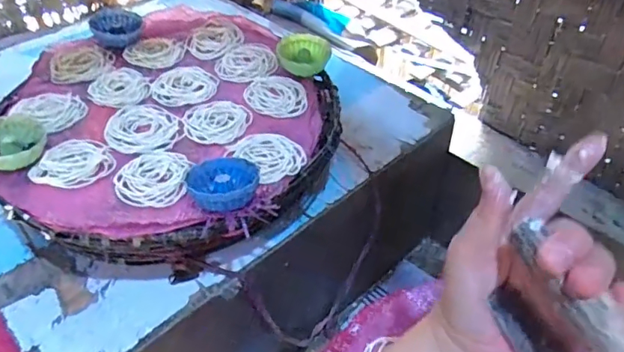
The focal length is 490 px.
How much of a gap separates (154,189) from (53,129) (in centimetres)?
14.0

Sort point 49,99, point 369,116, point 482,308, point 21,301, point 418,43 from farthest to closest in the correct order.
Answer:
1. point 418,43
2. point 369,116
3. point 49,99
4. point 21,301
5. point 482,308

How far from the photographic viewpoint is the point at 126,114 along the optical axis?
19.68 inches

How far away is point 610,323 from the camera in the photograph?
0.23m

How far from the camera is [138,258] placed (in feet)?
1.48

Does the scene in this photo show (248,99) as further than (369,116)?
No

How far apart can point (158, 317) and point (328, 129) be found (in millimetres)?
234

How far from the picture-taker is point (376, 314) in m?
0.45

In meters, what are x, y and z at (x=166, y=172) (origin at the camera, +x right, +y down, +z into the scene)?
(-0.130, -0.003, 0.440)

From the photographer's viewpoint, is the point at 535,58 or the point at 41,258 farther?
the point at 535,58

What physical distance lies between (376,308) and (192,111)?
0.887 feet

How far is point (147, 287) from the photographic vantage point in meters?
0.44

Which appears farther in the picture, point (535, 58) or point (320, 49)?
point (535, 58)

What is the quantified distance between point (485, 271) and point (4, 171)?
15.80 inches

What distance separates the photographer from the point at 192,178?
16.33 inches

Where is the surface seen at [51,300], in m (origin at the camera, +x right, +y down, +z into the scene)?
(-0.229, 0.110, 0.433)

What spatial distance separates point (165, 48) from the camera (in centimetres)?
59.2

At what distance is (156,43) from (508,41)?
50.8 centimetres

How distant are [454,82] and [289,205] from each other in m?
0.55

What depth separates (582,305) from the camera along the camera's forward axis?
0.23 metres

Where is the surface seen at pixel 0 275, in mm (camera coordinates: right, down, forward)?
(-288, 91, 454)

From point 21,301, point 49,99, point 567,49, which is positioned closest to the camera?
point 21,301

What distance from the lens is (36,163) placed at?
44.0 cm
